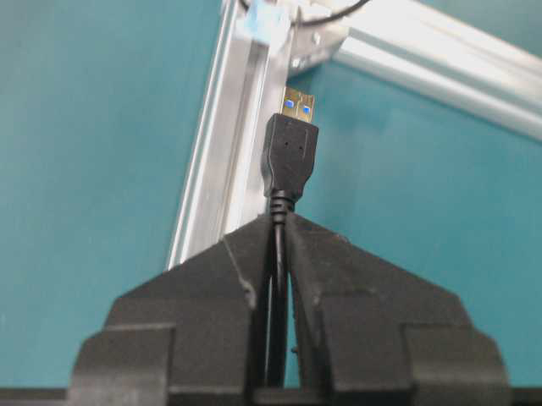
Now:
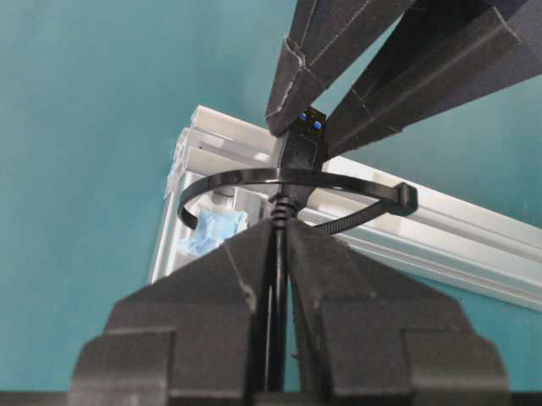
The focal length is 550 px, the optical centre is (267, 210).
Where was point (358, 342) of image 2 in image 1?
on the gripper
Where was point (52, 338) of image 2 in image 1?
[142, 103]
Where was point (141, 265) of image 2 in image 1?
[204, 62]
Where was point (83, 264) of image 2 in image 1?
[161, 56]
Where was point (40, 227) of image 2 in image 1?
[129, 27]
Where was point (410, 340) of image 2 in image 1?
on the gripper
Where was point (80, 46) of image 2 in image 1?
out of view
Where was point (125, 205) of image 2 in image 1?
[191, 19]
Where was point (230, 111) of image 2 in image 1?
out of view
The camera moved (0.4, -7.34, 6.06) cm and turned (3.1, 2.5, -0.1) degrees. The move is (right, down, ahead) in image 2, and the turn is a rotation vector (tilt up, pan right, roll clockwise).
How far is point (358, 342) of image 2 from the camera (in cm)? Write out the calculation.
In image 1: it moves with the camera, so can't triangulate
Estimated depth ≈ 7.0 cm
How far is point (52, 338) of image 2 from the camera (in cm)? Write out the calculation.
In image 1: (142, 103)
Lens distortion: small
With the camera's turn undone = (142, 103) rotated by (-3.1, -2.5, 0.1) degrees = (118, 132)
Shift in y = 132 - 338 = -206 px
Pixels from centre = 132 - 210 = -78 px
Depth = (focal length × move down - pixels from centre × move ahead) / shift = (550 × (-7.34) - (-78) × 6.06) / (-206) = (-4037 - (-472.68)) / (-206) = -3564.32 / (-206) = 17.3 cm
